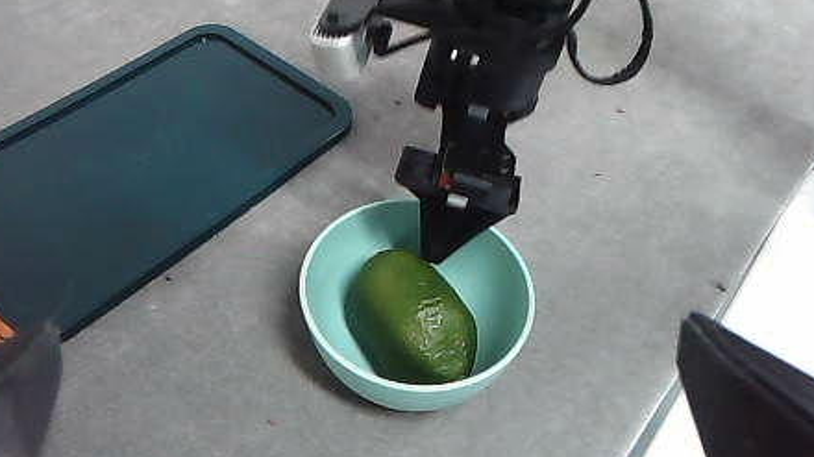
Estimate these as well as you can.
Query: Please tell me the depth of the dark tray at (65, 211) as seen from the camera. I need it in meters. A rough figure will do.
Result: 0.53 meters
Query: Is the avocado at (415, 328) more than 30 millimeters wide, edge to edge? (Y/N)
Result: Y
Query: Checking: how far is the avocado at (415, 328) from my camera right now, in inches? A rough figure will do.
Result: 17 inches
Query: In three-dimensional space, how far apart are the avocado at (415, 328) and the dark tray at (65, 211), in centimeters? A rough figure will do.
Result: 24 centimeters
